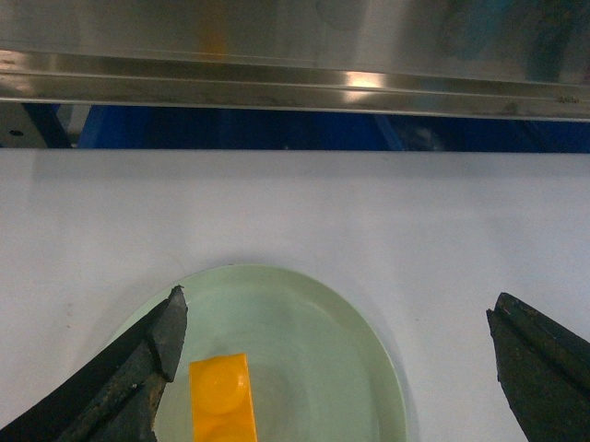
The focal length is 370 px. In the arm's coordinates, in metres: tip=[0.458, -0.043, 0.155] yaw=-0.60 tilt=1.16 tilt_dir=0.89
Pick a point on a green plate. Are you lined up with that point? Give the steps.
Green plate: at (326, 386)
Where the gripper would land if lowered straight down: (280, 413)
Gap right in the picture: about 0.029 m
Gap up in the picture: about 0.015 m
Picture right, in the arm's axes = (cos(yaw), sin(yaw)) = (cos(-0.60), sin(-0.60)) = (0.825, -0.565)
Picture up, in the arm's axes = (-sin(yaw), cos(yaw)) = (0.565, 0.825)
Move = gap right * picture right + gap up * picture up = 0.029 * (0.825, -0.565) + 0.015 * (0.565, 0.825) = (0.032, -0.004) m
New position = tip + move = (0.458, -0.043) + (0.032, -0.004) = (0.490, -0.047) m
Length of the move = sqrt(0.032^2 + (-0.004)^2) = 0.032 m
Lined up (within 0.02 m)? 0.032 >= 0.02, so no
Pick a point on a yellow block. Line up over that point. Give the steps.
Yellow block: at (219, 379)
Where the gripper would land if lowered straight down: (280, 413)
Gap right in the picture: about -0.034 m
Gap up in the picture: about 0.004 m
Picture right, in the arm's axes = (cos(yaw), sin(yaw)) = (cos(-0.60), sin(-0.60)) = (0.825, -0.565)
Picture up, in the arm's axes = (-sin(yaw), cos(yaw)) = (0.565, 0.825)
Move = gap right * picture right + gap up * picture up = -0.034 * (0.825, -0.565) + 0.004 * (0.565, 0.825) = (-0.026, 0.023) m
New position = tip + move = (0.458, -0.043) + (-0.026, 0.023) = (0.432, -0.020) m
Length of the move = sqrt((-0.026)^2 + 0.023^2) = 0.035 m
Lined up to begin with (within 0.02 m)? 0.035 >= 0.02, so no
